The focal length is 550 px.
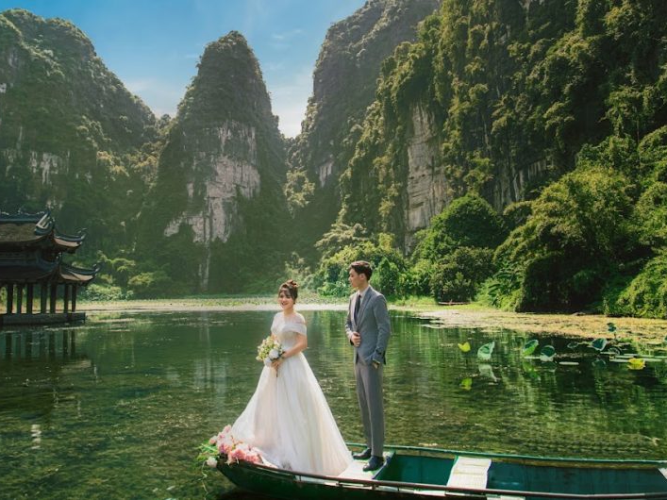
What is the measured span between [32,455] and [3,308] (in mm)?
61341

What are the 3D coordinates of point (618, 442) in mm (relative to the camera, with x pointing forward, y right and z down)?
(6284, 3070, 2095)

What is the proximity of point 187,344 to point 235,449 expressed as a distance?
1450 centimetres

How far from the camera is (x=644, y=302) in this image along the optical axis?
73.2 feet

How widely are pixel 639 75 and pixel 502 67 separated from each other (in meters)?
22.9

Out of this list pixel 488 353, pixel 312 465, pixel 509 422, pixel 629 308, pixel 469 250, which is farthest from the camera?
pixel 469 250

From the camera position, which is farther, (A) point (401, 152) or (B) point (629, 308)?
(A) point (401, 152)

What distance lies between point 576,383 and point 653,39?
94.5 ft

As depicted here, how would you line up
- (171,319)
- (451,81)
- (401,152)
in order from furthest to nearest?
(401,152)
(451,81)
(171,319)

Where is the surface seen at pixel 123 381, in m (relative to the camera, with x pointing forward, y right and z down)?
(10.95, -4.30, 2.69)

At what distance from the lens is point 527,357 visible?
1342 centimetres

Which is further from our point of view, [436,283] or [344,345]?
[436,283]

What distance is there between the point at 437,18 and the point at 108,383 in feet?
228

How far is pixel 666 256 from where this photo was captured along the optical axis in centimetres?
2192

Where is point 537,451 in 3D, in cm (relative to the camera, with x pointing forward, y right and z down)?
(589, 208, 207)

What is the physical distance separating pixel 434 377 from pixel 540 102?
124ft

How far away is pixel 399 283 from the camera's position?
52.5m

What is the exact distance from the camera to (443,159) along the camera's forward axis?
62.4 meters

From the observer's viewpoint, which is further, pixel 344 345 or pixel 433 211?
pixel 433 211

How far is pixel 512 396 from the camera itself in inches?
355

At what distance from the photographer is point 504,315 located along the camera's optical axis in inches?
1104

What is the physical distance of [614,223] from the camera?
85.4ft

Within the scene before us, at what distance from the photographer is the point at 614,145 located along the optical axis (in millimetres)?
30408
